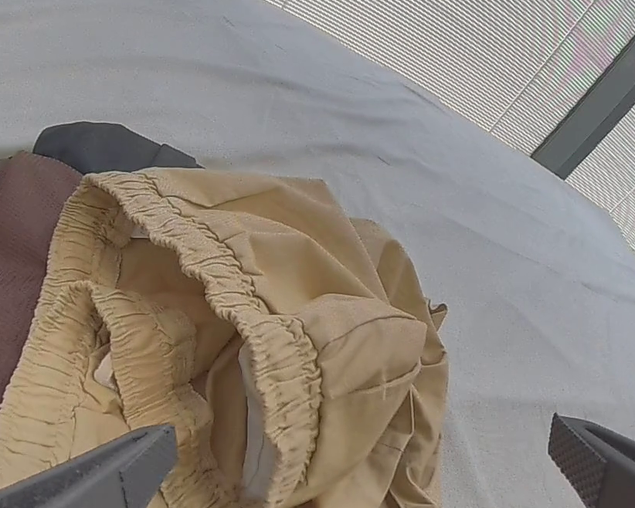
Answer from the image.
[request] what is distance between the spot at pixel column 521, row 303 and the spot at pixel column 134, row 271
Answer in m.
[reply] 0.492 m
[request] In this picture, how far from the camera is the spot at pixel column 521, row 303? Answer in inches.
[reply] 20.3 in
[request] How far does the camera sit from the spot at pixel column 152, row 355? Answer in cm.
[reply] 17.7 cm
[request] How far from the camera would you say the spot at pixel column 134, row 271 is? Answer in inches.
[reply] 8.4 in
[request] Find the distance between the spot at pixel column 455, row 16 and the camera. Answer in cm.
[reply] 105.8 cm
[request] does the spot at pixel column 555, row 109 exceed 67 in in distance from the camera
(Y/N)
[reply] N
